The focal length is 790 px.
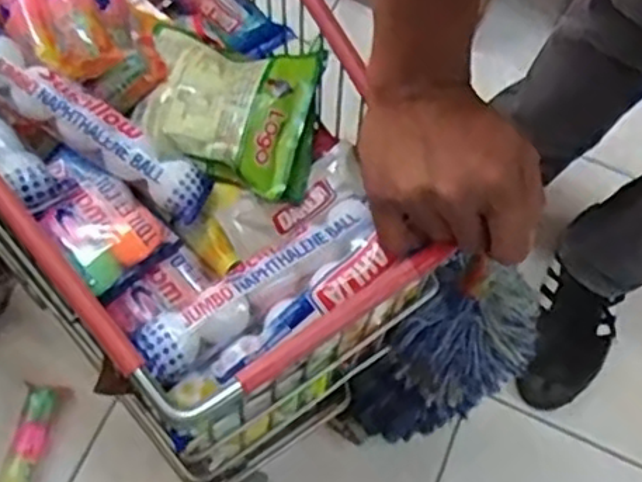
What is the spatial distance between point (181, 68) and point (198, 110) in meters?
0.039

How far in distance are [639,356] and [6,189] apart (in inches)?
32.84

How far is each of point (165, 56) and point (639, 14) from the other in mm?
420

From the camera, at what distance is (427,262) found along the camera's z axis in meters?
0.496

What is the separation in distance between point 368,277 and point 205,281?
0.114 meters

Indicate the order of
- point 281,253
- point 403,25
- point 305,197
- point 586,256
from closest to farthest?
point 403,25 < point 281,253 < point 305,197 < point 586,256

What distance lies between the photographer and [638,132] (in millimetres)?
1172

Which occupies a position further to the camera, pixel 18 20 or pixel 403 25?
pixel 18 20

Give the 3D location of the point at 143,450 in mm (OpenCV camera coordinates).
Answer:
(-211, 247, 948)

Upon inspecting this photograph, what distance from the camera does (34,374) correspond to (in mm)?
958

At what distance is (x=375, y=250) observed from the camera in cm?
50.9

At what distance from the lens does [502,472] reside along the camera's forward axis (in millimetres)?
975

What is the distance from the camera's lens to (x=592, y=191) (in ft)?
3.937

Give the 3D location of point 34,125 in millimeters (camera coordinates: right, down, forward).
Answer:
(-206, -83, 554)

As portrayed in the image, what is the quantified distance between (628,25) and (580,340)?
1.459 ft

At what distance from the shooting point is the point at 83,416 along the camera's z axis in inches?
37.68

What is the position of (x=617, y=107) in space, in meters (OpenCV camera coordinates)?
(0.318, -0.145, 0.859)

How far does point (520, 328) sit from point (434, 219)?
7.54 inches

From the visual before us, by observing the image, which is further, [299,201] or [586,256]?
[586,256]

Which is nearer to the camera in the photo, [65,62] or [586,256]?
[65,62]

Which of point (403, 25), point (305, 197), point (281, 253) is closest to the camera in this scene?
point (403, 25)

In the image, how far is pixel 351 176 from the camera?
591 mm

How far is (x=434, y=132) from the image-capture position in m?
0.456
